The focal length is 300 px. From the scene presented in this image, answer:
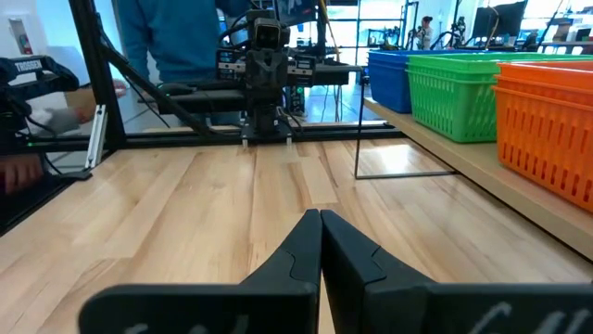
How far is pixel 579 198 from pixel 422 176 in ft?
1.342

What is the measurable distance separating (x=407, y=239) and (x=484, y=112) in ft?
0.621

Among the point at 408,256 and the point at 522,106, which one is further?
the point at 408,256

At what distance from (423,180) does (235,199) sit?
1.088 ft

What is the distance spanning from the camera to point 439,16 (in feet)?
12.103

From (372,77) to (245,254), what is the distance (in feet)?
0.993

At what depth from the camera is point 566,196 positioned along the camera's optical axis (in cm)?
16.4

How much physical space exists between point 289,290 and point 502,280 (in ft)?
1.225

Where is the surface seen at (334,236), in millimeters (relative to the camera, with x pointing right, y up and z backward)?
(10, -19, -84)

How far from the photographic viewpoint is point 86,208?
458 mm

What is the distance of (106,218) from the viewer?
0.433m

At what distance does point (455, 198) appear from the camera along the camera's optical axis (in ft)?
1.582

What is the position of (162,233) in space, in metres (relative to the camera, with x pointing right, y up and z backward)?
(-0.178, -0.086, -0.399)

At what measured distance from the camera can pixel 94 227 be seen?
1.349ft

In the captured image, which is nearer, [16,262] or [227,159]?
[16,262]

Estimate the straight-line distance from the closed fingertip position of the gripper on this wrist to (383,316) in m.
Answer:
0.058

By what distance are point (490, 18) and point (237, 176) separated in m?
3.905

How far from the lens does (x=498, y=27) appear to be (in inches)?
130.39

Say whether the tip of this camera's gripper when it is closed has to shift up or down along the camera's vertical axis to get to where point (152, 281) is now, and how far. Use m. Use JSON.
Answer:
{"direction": "down", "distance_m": 0.102}

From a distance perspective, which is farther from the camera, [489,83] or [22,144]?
[22,144]

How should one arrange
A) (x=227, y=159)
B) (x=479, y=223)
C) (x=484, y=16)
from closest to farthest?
(x=479, y=223)
(x=227, y=159)
(x=484, y=16)

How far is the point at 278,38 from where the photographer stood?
55.4 cm

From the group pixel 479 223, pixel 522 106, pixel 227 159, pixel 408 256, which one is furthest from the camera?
pixel 227 159

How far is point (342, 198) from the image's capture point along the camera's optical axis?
484 mm

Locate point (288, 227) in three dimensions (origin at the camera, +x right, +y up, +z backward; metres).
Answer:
(-0.011, -0.080, -0.410)

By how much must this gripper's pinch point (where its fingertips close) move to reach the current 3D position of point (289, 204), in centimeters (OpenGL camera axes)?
(-2.2, -3.7, -35.7)

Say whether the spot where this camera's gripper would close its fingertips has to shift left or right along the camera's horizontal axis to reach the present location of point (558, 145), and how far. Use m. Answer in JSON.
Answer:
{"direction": "right", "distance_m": 0.133}
